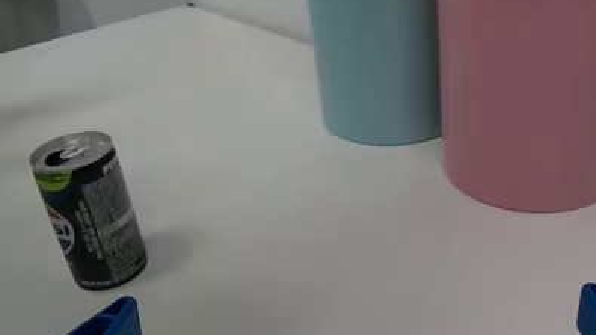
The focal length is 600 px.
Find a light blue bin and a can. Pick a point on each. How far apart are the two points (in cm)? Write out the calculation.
Light blue bin: at (376, 17), depth ≈ 51.7 cm
Can: at (91, 210), depth ≈ 38.7 cm
Offset across the image ≈ 24.5 cm
Depth offset = 51.7 - 38.7 = 13.0 cm
Distance = √(offset across the image² + depth offset²) = √(24.5² + 13.0²) = 27.7 cm
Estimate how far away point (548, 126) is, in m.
0.433
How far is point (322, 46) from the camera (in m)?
0.571
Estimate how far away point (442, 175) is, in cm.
52.7
